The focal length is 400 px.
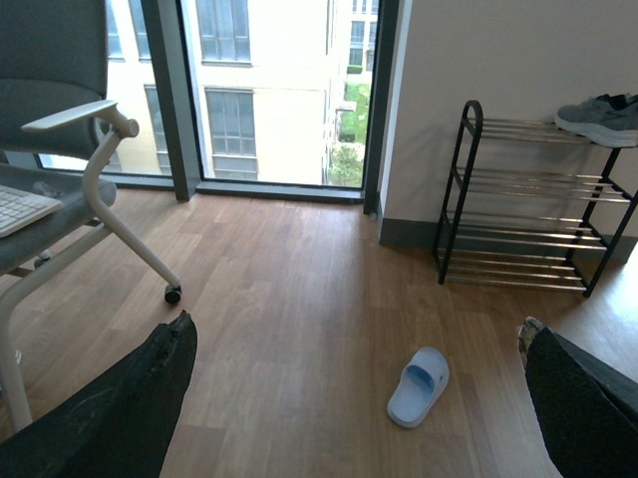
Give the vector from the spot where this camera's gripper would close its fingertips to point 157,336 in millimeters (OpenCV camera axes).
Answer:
(-44, -1, -16)

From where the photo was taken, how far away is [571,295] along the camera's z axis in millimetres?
1163

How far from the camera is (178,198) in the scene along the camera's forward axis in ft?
5.596

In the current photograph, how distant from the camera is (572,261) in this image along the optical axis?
4.226ft

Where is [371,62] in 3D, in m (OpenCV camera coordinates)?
(0.206, -0.709, 1.539)

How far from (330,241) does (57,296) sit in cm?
85.8

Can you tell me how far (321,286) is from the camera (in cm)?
119.9

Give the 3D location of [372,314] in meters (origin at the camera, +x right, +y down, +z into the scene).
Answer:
(0.149, 0.192, 1.098)

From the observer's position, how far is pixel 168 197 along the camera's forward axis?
169.2 cm

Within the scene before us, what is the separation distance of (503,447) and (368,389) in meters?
0.288

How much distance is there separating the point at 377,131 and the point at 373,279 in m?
0.552

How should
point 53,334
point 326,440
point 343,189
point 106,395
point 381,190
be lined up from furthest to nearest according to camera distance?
point 343,189, point 381,190, point 53,334, point 326,440, point 106,395

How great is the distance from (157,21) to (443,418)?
4.849 feet

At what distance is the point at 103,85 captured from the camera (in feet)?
3.187

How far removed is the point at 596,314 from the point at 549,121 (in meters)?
0.543

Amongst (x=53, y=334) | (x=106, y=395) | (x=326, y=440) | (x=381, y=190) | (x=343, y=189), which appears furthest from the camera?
(x=343, y=189)

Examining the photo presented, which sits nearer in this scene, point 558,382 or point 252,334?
point 558,382

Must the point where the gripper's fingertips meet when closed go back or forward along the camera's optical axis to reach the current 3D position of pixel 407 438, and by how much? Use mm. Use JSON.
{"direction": "forward", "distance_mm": 694}

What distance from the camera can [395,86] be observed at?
1.164 m

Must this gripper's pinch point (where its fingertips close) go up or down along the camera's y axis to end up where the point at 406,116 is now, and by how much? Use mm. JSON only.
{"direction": "up", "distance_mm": 383}

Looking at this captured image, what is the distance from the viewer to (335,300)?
45.15 inches

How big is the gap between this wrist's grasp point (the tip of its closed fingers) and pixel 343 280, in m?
1.132

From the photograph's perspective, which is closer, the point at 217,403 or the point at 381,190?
the point at 217,403

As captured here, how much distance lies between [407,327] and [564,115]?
680 millimetres

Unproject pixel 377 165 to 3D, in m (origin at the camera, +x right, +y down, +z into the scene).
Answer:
(0.223, -0.299, 1.510)

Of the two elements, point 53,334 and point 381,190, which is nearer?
point 53,334

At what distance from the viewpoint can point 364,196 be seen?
162.3 cm
